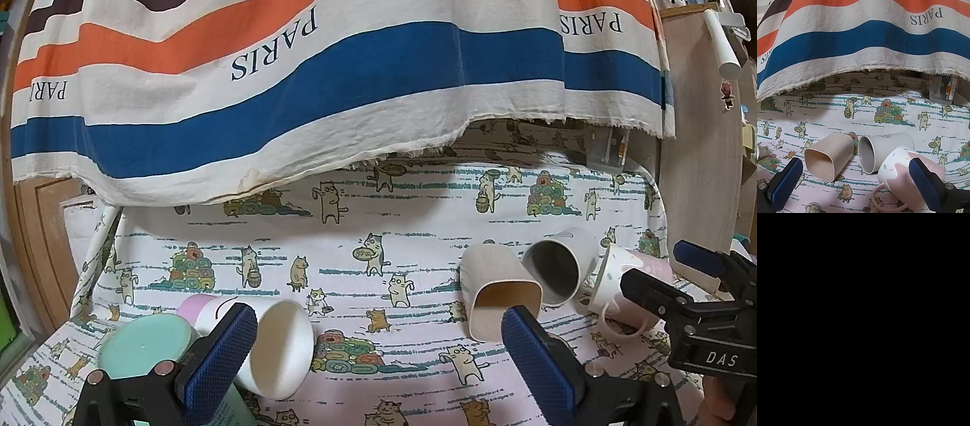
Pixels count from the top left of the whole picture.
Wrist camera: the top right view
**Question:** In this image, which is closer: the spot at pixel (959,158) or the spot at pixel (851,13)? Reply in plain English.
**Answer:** Of the spot at pixel (851,13) and the spot at pixel (959,158), the one nearer the lens is the spot at pixel (851,13).

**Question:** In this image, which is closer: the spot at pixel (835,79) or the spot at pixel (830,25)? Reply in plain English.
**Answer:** Of the spot at pixel (830,25) and the spot at pixel (835,79), the one nearer the lens is the spot at pixel (830,25).

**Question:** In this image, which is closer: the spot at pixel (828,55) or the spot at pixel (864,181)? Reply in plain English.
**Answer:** Of the spot at pixel (864,181) and the spot at pixel (828,55), the one nearer the lens is the spot at pixel (864,181).

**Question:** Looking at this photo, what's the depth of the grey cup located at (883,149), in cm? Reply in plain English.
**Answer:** Judging by eye, the grey cup located at (883,149) is 23.1 cm from the camera.

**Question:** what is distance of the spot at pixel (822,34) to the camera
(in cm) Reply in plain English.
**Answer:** The spot at pixel (822,34) has a depth from the camera of 24.7 cm.

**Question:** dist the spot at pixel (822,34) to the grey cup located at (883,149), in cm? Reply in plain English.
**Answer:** Measured point to point, the spot at pixel (822,34) and the grey cup located at (883,149) are 27.8 cm apart.

